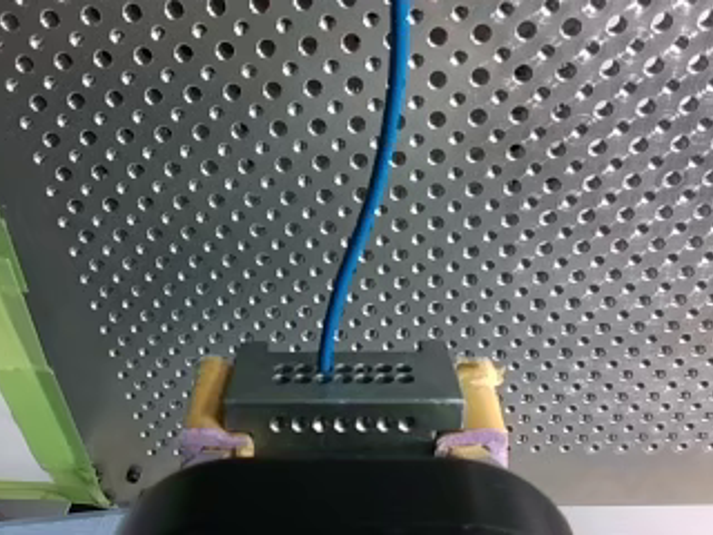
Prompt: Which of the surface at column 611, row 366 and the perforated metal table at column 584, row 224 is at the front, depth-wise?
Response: the perforated metal table at column 584, row 224

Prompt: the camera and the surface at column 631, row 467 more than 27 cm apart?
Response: yes

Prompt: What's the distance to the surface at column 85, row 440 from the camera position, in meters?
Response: 0.489 m

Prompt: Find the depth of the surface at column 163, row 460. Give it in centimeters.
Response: 49.9 cm

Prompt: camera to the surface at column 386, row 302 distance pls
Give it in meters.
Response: 0.406 m

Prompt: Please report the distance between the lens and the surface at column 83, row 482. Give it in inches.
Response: 20.3 in

